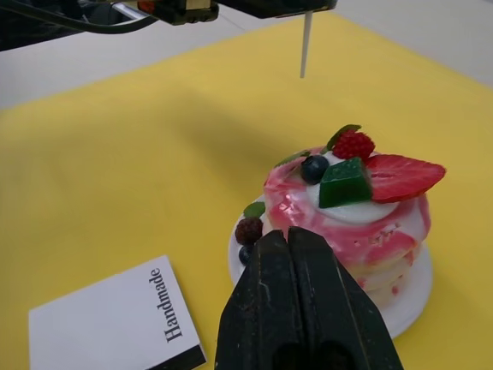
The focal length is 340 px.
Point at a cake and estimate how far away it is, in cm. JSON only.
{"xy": [358, 196], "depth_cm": 14.9}
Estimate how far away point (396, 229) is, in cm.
15.2
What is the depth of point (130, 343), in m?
0.18
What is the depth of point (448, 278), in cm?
20.8
